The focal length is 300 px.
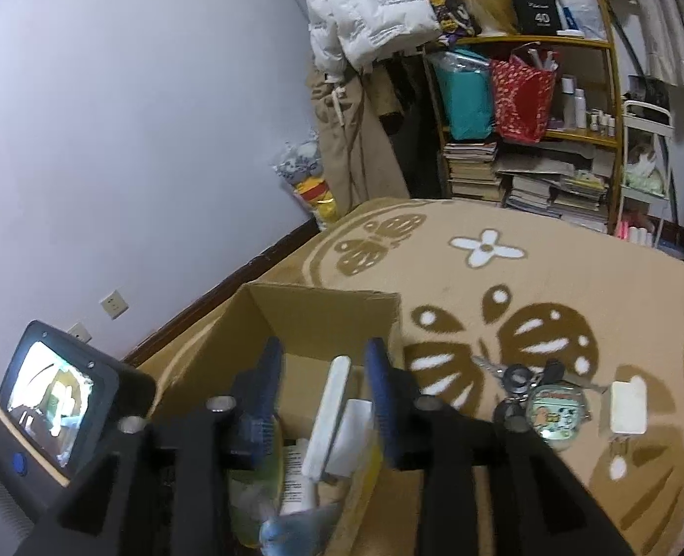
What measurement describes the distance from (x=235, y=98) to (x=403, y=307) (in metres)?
1.086

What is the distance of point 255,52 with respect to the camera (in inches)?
37.77

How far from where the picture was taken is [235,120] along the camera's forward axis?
1016 millimetres

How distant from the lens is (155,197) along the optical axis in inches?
35.50

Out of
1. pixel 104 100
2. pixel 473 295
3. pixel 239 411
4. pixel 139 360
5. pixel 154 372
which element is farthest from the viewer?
pixel 139 360

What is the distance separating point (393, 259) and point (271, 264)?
0.968m

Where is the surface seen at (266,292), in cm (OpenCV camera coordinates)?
(-6.5, 1.2, 26.0)

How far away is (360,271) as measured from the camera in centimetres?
42.7

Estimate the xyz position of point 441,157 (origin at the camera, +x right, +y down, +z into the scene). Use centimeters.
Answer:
(37.5, -44.5, 102.7)

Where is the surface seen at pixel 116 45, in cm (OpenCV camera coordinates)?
(-77.4, -81.5, 59.4)

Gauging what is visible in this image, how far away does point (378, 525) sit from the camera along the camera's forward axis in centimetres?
17.5

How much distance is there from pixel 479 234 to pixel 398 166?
0.745 m

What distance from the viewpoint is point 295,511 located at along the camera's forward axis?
176 mm

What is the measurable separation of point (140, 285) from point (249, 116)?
0.781 metres

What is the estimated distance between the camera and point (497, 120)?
0.755 metres

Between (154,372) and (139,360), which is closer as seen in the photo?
(154,372)

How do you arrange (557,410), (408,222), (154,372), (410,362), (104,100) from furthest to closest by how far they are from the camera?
(104,100) → (408,222) → (154,372) → (410,362) → (557,410)

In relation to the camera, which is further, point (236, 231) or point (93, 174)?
point (236, 231)

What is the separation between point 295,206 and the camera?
1.316 metres

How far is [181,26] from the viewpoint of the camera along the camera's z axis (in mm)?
722

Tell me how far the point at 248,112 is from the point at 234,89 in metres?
0.117

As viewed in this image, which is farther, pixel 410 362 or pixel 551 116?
pixel 551 116

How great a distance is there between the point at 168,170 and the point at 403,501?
1128 mm
